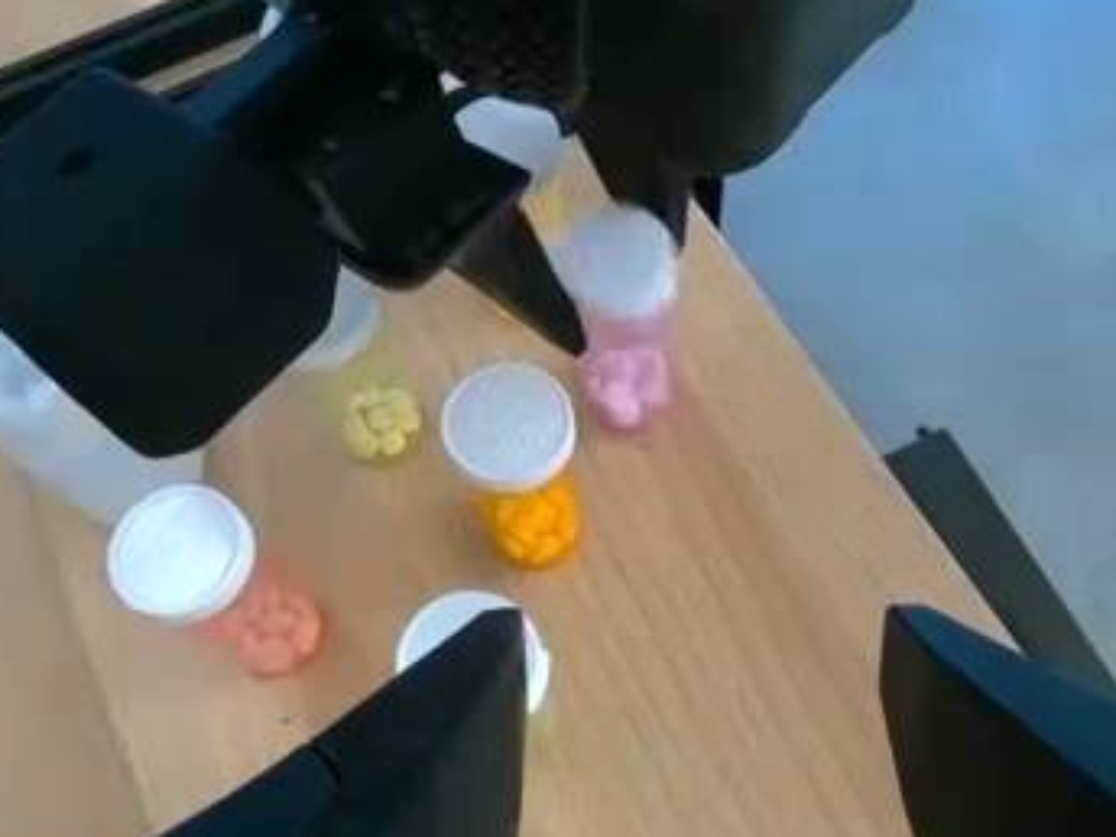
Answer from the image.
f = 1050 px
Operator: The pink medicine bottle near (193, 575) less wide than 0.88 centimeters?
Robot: no
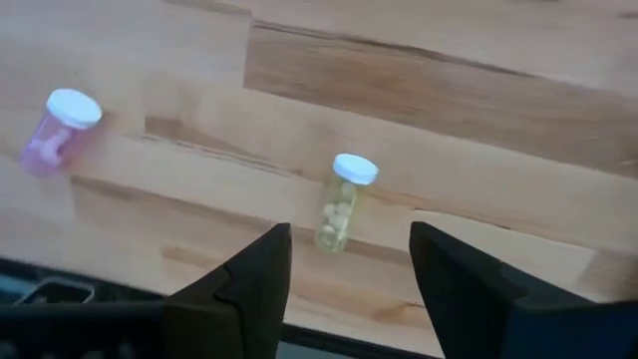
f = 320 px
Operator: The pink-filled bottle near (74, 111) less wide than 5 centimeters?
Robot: yes
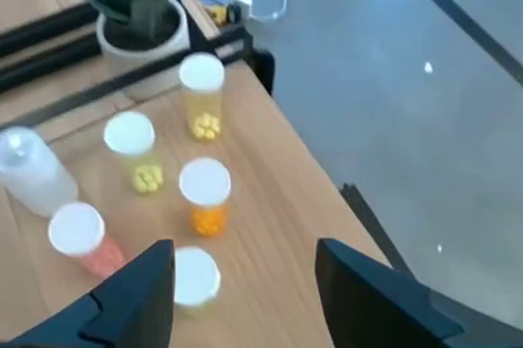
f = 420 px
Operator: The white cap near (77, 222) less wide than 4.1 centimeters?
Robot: yes
